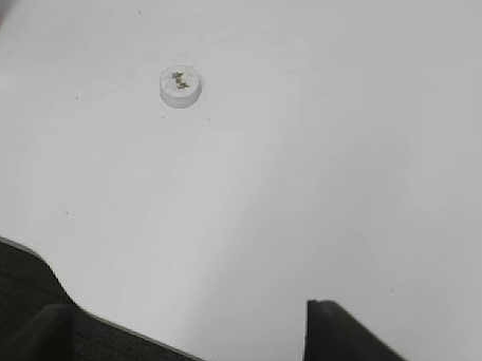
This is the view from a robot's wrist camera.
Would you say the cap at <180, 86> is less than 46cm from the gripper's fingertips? yes
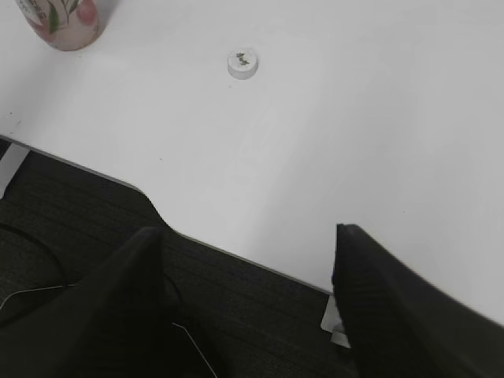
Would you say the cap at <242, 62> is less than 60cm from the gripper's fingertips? yes
